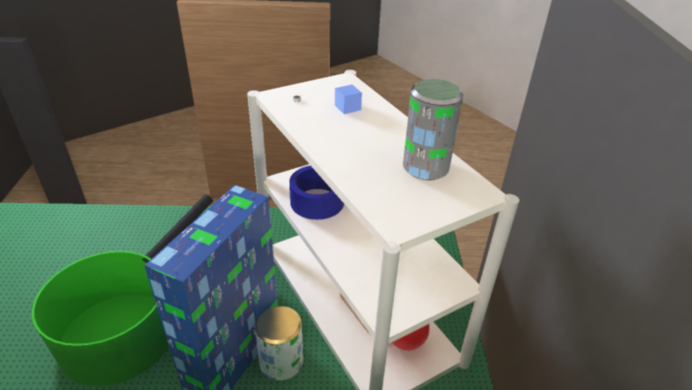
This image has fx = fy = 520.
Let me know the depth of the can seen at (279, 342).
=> About 80.9cm
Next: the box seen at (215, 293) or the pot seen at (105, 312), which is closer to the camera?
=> The box
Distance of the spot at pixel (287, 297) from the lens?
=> About 101.8cm
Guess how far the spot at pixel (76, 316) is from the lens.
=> About 96.2cm
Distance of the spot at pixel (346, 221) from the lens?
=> About 90.4cm
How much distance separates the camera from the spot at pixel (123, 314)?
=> About 97.2cm
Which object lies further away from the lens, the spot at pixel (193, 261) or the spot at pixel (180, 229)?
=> The spot at pixel (180, 229)
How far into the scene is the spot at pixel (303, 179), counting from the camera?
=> About 94.6cm
